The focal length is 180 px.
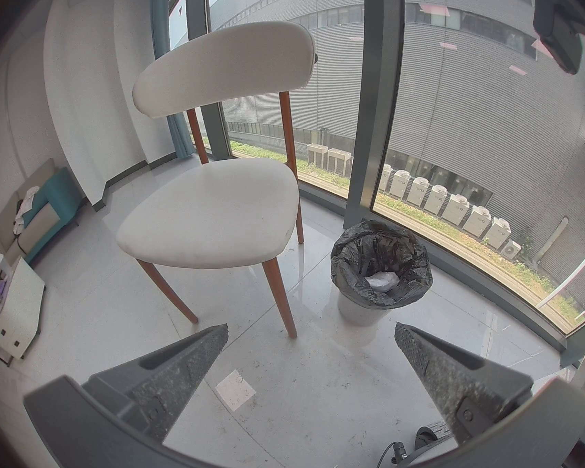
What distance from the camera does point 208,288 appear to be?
0.68 m

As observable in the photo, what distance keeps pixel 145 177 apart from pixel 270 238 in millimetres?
2408

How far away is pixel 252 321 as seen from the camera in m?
0.58

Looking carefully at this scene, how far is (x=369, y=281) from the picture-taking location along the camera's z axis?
472 mm

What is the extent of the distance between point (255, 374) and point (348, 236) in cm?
50.4

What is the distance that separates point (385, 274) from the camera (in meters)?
0.49

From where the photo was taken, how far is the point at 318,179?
104.8 cm

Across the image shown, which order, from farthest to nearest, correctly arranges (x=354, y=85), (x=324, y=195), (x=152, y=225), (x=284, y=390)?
(x=324, y=195)
(x=354, y=85)
(x=284, y=390)
(x=152, y=225)

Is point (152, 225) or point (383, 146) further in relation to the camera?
point (383, 146)

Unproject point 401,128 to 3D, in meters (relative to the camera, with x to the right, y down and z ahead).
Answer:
(0.425, -0.425, 0.573)

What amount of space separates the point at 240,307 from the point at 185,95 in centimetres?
69.9

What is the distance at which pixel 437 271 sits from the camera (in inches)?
25.10

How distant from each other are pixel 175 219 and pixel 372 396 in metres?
0.67

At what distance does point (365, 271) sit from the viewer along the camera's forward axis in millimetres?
516

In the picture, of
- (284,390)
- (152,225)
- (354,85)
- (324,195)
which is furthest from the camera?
(324,195)

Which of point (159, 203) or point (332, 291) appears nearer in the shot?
point (159, 203)

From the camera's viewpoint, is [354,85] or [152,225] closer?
[152,225]

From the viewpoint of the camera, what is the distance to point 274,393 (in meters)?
0.41

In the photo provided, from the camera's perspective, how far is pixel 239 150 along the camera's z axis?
1.52 m

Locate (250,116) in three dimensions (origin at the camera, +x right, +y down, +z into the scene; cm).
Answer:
(-32.3, -88.1, 118.4)

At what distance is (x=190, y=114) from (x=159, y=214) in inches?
14.21

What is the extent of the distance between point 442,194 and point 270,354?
886mm

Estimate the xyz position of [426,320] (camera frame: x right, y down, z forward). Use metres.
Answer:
(0.487, 0.314, 0.504)
